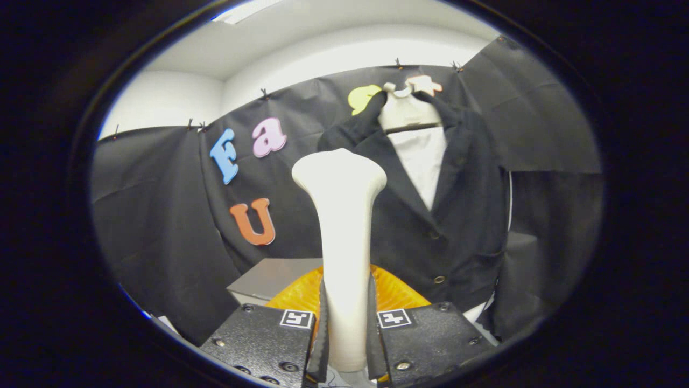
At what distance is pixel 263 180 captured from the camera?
78.8 cm

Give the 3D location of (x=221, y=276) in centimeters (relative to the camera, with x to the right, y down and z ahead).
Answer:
(-78.7, 56.9, 72.3)

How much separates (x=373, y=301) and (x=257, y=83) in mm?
1247

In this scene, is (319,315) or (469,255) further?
(469,255)

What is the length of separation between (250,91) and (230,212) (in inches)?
34.30

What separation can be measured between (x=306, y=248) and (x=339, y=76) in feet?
3.39

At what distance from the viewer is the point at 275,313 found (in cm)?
6.0

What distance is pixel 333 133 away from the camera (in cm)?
33.0

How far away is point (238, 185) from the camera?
2.622 feet

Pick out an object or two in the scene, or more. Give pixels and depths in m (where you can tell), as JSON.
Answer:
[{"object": "jacket", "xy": [447, 215], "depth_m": 0.284}, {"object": "steamer", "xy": [344, 237], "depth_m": 0.119}, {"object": "hanger", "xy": [406, 110]}, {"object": "grey box", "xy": [269, 277], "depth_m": 0.527}, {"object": "white shirt", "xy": [422, 161], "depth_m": 0.303}]

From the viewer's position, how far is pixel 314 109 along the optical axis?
2.360 ft

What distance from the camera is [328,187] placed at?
0.14 metres

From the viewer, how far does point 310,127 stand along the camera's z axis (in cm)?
73.4

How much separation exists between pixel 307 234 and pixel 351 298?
2.530 feet

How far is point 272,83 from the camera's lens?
2.367 ft

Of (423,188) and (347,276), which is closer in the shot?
(347,276)

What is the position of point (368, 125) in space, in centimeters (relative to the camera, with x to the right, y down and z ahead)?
(3.7, -15.2, 29.9)

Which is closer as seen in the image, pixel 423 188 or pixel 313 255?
pixel 423 188
